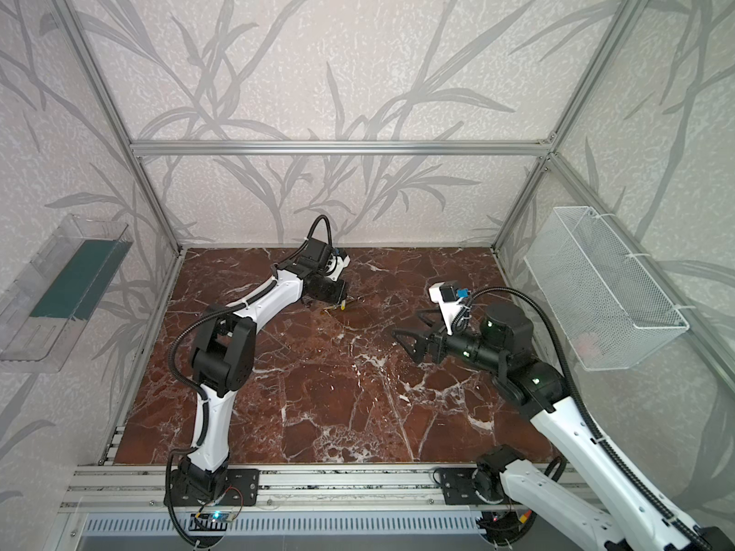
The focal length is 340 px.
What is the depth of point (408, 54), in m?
0.82
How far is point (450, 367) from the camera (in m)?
0.94
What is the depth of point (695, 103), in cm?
62.4
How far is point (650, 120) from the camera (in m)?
0.71
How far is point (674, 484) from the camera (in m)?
0.66
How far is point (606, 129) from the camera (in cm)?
81.8
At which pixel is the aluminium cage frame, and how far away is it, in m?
(730, 365), 0.550 m
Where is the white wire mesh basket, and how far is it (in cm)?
(609, 321), 78.4 cm
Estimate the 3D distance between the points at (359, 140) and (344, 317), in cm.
52.3
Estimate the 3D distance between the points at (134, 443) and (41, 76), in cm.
83.6
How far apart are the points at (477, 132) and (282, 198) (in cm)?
61.8
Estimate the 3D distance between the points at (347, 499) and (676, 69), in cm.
109.6
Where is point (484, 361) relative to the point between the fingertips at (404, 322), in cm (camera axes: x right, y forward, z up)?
11.0, -11.9, -5.0
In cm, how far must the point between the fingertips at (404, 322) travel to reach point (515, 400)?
24.5
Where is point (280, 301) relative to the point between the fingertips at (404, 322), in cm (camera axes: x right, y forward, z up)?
-25.0, -4.4, 4.7
